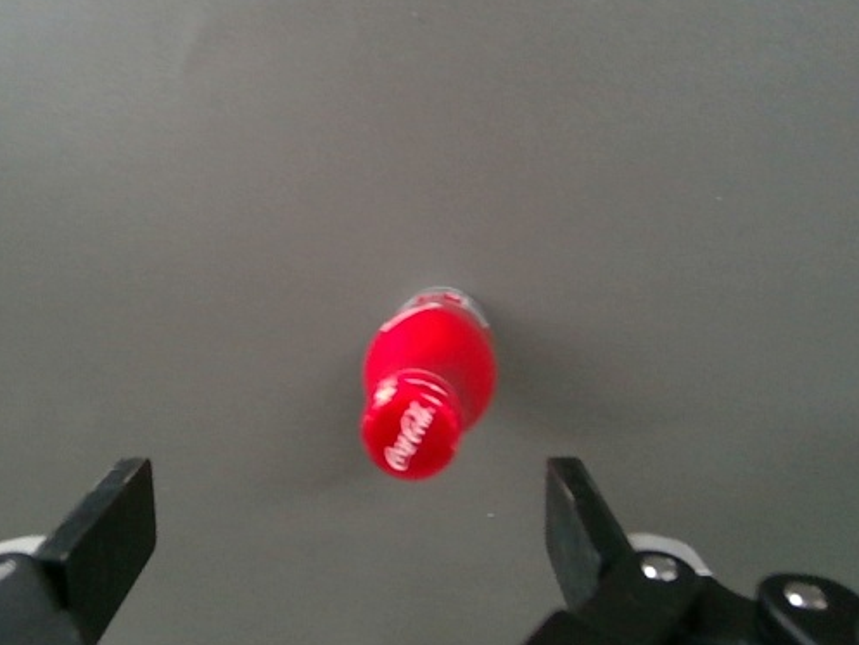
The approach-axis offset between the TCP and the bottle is 1 inch.
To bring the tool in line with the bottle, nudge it right.
